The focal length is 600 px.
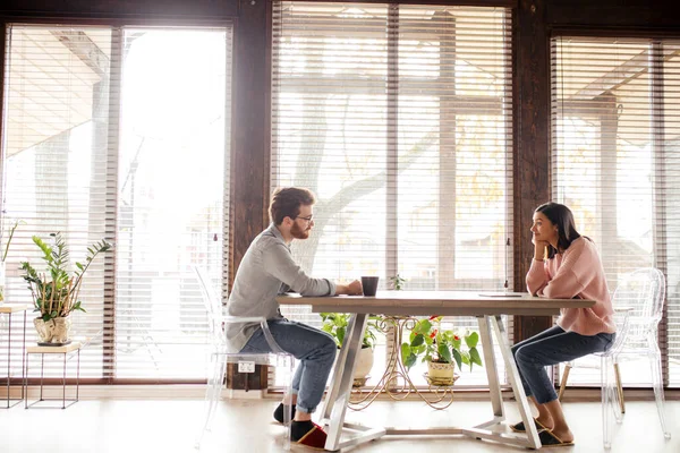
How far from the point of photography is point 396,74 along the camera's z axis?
161 inches

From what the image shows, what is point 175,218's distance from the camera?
4.04 meters

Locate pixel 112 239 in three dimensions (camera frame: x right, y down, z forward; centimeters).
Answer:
(-151, 9, 400)

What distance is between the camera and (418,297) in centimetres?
271

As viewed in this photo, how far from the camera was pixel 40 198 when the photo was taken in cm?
400

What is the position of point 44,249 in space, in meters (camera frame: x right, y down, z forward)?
(-1.78, 0.14, 3.61)

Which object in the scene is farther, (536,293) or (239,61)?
(239,61)

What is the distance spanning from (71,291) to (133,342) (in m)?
0.53

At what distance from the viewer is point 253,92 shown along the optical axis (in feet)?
13.2

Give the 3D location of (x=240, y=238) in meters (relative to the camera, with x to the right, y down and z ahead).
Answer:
(-0.66, 0.08, 3.99)

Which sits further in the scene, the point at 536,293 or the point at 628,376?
the point at 628,376

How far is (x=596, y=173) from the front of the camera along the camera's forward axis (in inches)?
163

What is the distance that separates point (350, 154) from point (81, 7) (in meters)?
2.09

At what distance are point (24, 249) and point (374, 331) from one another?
2408mm

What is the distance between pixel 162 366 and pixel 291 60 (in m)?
2.23

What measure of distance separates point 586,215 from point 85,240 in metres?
3.40

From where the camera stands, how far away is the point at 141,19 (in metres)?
4.06

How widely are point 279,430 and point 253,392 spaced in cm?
82

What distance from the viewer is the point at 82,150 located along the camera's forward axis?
13.2ft

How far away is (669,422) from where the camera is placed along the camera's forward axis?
3408 mm
